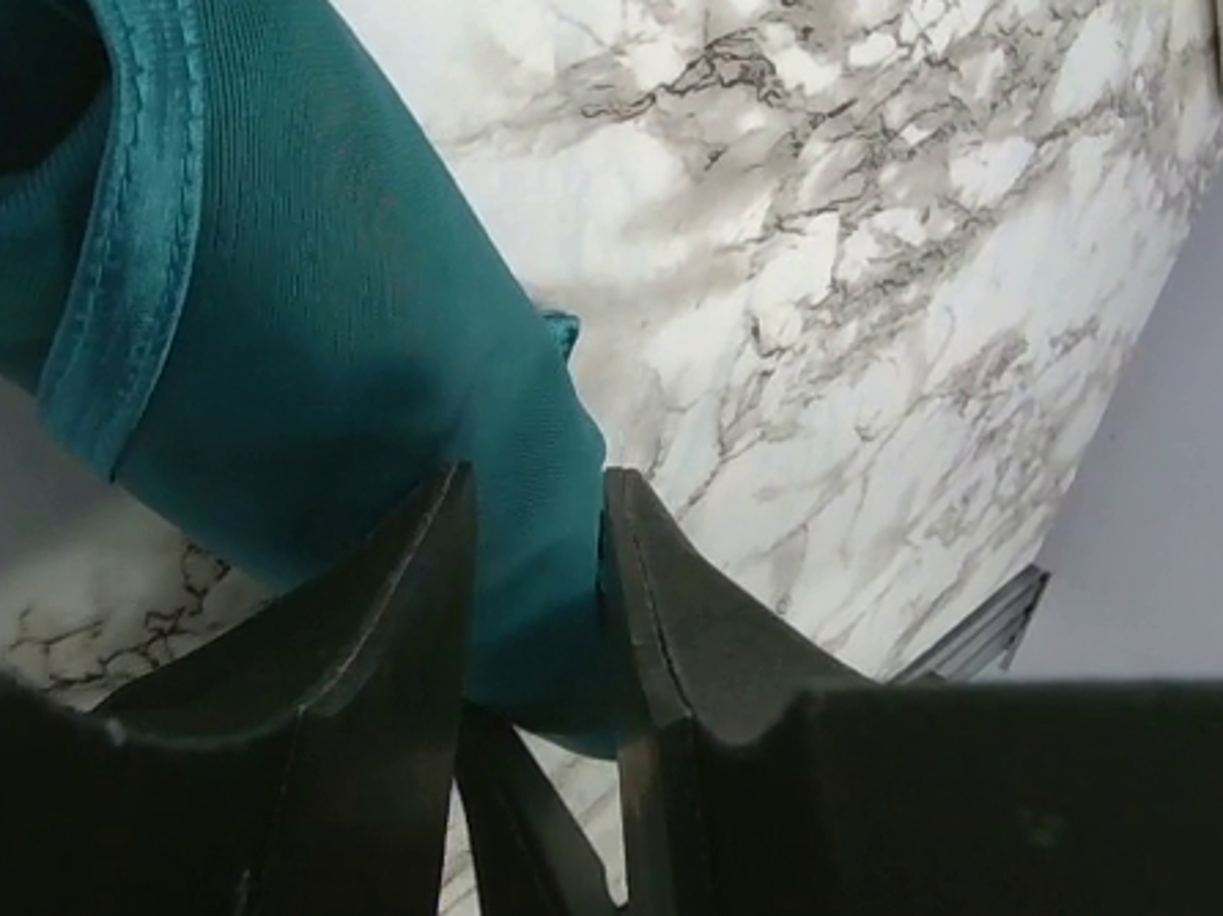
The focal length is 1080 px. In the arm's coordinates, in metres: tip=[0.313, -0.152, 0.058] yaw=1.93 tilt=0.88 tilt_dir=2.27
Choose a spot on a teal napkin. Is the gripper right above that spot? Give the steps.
Teal napkin: pixel (91, 113)
Where the gripper would land: (478, 452)
Error right in the image ~ -0.038 m
Error up in the image ~ 0.062 m
Image right, in the arm's axes = (cos(yaw), sin(yaw)) = (cos(1.93), sin(1.93)) = (-0.352, 0.936)
Image up, in the arm's axes = (-sin(yaw), cos(yaw)) = (-0.936, -0.352)
Move = error right * image right + error up * image up = -0.038 * (-0.352, 0.936) + 0.062 * (-0.936, -0.352) = (-0.045, -0.057) m
Target = tip + move = (0.313, -0.152) + (-0.045, -0.057) = (0.268, -0.209) m
Length of the move = sqrt((-0.045)**2 + (-0.057)**2) = 0.073 m
Lined up (within 0.02 m)? 0.073 >= 0.02, so no
